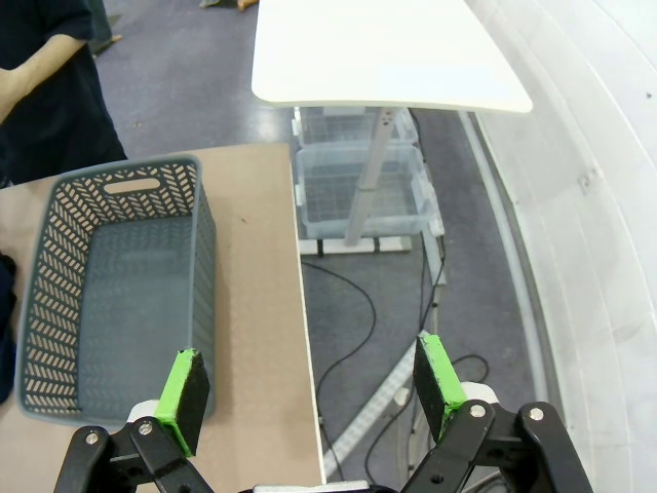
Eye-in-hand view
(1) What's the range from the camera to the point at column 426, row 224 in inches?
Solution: Around 58.7 inches
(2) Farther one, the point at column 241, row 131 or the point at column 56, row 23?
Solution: The point at column 241, row 131
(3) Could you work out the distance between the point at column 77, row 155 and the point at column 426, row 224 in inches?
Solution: Around 49.7 inches
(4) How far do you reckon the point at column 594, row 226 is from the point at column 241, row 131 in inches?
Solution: Around 61.1 inches
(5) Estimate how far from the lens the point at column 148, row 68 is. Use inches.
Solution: Around 74.6 inches
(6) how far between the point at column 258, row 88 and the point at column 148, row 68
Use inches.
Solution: Around 71.0 inches
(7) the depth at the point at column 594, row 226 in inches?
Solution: Around 40.1 inches
